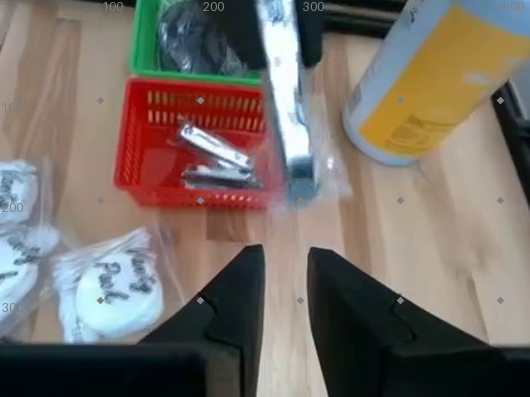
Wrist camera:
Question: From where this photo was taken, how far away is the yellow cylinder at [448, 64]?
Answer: 32.7cm.

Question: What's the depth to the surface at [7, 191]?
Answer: 31.7cm.

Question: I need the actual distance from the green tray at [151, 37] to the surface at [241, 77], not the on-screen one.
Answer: 10.5cm.

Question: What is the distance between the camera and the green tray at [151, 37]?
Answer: 41.0cm.

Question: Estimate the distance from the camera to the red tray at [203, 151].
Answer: 39.9cm.

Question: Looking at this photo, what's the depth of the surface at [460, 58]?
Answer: 31.8cm.

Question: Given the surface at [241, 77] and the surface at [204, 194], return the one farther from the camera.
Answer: The surface at [241, 77].

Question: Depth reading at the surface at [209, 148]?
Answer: 39.9cm.

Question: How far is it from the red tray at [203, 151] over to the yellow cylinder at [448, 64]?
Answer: 22.6cm.

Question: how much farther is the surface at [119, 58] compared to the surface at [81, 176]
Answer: 6.8cm.

